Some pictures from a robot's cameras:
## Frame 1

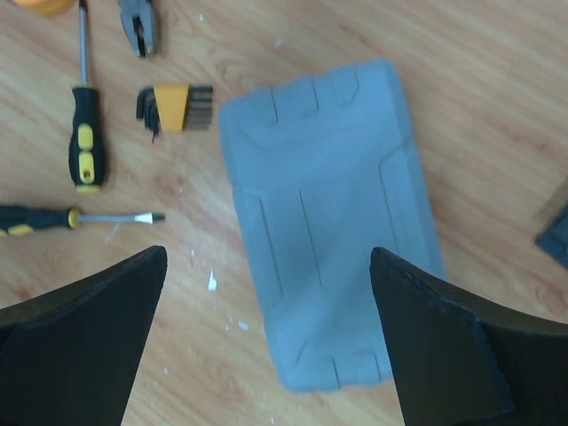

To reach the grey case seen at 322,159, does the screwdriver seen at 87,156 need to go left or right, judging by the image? right
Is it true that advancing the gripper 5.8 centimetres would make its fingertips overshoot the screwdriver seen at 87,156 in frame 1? no
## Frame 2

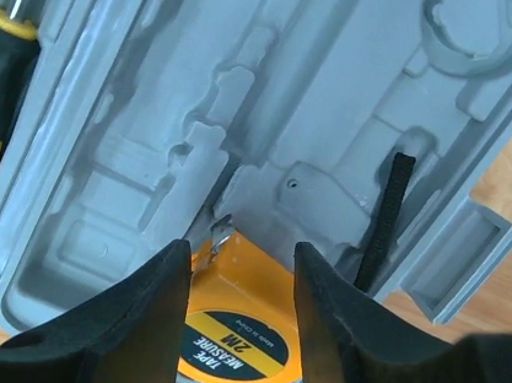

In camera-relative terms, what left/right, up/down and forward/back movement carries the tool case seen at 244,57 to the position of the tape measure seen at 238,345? left by 0 centimetres, down by 9 centimetres, forward by 2 centimetres
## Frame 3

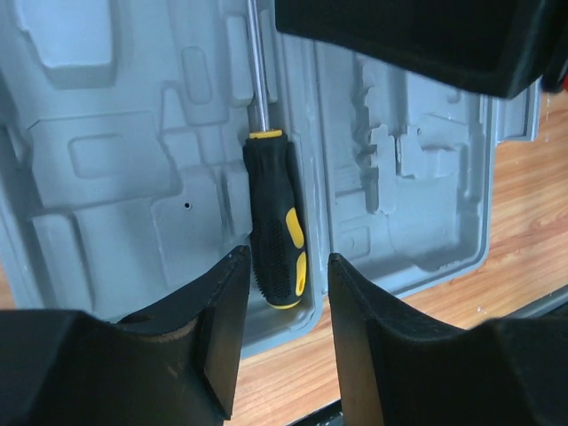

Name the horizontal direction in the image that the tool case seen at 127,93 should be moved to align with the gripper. right
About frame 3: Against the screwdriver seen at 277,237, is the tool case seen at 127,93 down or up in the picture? up
